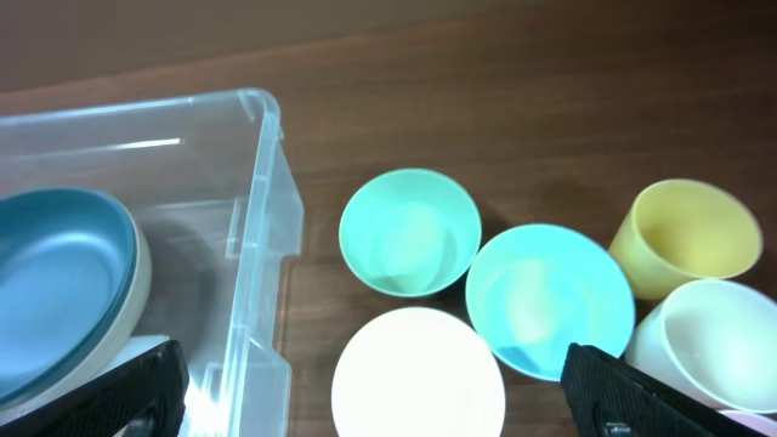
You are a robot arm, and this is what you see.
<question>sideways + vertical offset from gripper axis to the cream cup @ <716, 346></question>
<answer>right: 242 mm, then down: 133 mm</answer>
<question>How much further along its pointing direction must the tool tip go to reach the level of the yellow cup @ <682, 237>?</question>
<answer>approx. 208 mm</answer>
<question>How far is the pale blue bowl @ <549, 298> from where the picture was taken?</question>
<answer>approx. 336 mm</answer>
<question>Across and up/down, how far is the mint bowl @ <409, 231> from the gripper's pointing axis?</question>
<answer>right: 22 mm, then down: 99 mm</answer>
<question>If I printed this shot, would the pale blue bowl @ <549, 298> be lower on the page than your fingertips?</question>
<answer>no</answer>
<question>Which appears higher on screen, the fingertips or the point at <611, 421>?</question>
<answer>the fingertips</answer>
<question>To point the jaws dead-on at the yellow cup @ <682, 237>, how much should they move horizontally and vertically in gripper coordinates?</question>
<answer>right: 237 mm, then down: 73 mm</answer>
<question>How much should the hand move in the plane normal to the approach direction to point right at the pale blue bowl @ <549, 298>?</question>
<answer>right: 139 mm, then down: 131 mm</answer>
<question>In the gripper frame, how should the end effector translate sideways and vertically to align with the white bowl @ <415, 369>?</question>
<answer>right: 24 mm, then down: 176 mm</answer>
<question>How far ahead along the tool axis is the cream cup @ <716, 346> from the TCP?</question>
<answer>approx. 150 mm</answer>
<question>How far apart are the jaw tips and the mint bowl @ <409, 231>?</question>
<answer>approx. 288 mm</answer>
